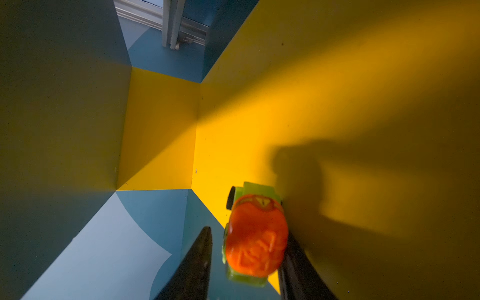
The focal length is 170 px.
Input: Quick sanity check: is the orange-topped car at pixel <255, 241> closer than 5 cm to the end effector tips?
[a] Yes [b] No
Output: [a]
